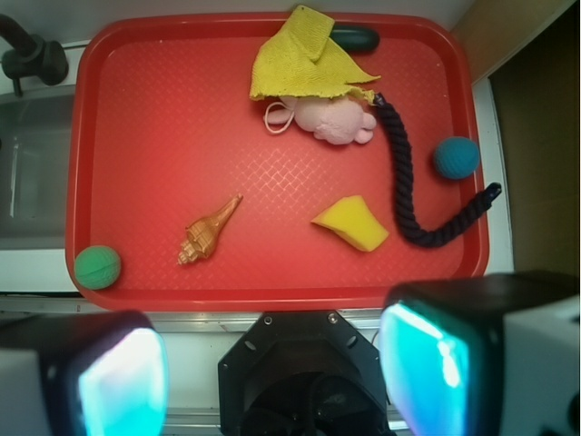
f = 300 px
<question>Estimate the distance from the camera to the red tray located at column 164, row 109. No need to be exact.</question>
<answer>Approx. 30 cm.</answer>
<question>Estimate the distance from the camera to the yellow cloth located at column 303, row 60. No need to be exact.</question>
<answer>Approx. 28 cm.</answer>
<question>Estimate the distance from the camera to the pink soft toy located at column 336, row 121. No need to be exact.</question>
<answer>Approx. 28 cm.</answer>
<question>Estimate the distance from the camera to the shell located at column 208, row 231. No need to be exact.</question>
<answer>Approx. 28 cm.</answer>
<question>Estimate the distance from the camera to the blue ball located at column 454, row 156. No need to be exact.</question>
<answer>Approx. 28 cm.</answer>
